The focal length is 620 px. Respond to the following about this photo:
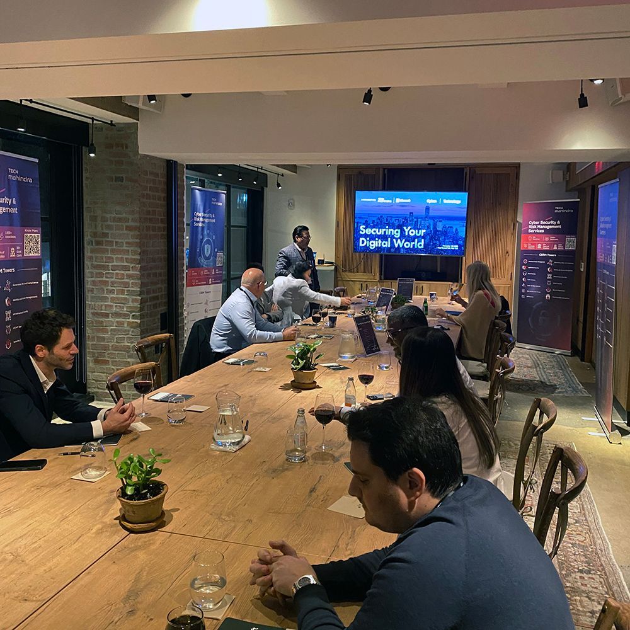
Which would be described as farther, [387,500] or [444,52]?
[444,52]

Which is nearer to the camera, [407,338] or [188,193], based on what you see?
[407,338]

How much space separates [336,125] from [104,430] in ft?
13.0

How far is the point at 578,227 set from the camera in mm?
8984

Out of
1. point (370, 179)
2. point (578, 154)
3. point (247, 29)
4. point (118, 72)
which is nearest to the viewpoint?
point (247, 29)

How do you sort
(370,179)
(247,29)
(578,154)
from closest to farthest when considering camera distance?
(247,29), (578,154), (370,179)

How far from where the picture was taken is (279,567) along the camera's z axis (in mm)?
1479

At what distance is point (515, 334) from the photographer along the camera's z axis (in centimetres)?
991

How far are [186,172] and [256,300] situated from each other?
328 centimetres

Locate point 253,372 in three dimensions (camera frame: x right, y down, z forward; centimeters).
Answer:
(-38, 36, 383)

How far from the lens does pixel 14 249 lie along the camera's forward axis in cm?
492

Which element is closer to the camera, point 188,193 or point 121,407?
point 121,407

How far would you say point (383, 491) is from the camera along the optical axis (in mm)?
1299

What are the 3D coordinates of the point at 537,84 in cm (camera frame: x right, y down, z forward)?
(187, -194, 520)

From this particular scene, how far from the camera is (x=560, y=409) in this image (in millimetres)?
6117

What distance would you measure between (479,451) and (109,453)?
4.58ft

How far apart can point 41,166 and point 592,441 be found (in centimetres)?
528

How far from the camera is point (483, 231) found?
10.3 meters

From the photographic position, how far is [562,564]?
3221 millimetres

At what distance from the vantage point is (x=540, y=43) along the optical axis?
2.45 m

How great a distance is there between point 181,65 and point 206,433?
1666 millimetres

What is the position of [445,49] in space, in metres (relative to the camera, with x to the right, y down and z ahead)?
(0.53, -1.08, 2.52)

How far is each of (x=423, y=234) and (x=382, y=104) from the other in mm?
5200
